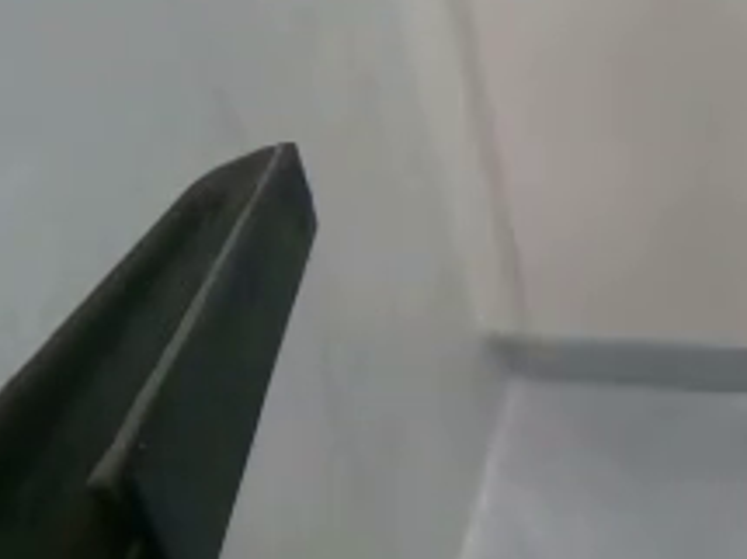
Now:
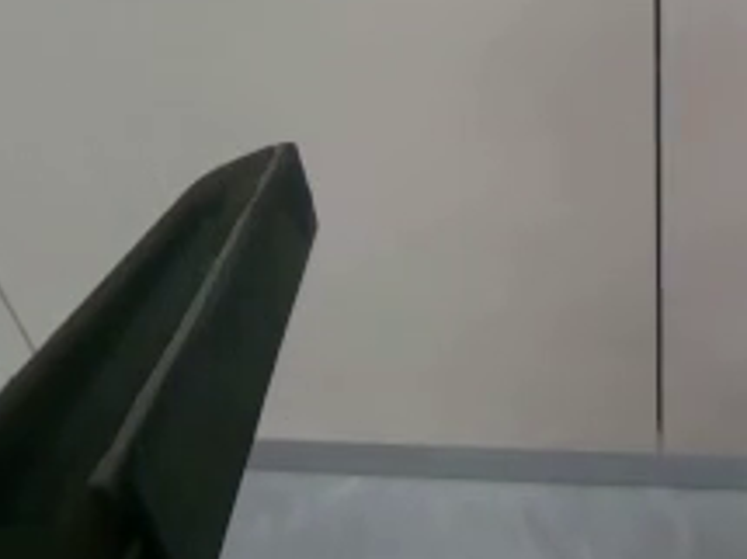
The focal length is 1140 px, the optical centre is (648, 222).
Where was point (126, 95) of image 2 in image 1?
[673, 13]
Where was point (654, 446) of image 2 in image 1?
out of view
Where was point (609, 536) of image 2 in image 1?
out of view
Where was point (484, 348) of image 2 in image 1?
out of view
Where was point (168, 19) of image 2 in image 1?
out of view
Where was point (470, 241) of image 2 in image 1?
out of view
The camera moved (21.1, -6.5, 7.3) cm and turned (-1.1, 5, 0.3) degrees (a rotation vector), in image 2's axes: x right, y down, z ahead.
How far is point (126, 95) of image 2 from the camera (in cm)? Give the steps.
In image 1: (673, 13)
Lens distortion: small
Without the rotation = (673, 13) rotated by (1.1, -5, -0.3) degrees = (572, -10)
Disparity in x = 572 - 126 = 446 px
Pixels from centre = 572 - 648 = -76 px
Depth = (focal length × move right - pixels from centre × move ahead) / disparity = (1140 × 21.1 - (-76) × 7.3) / 446 = (24054 - (-554.8)) / 446 = 24608.8 / 446 = 55.2 cm
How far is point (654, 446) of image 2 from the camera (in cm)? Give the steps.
In image 1: out of view, so can't triangulate
Estimated depth ≈ 71.1 cm
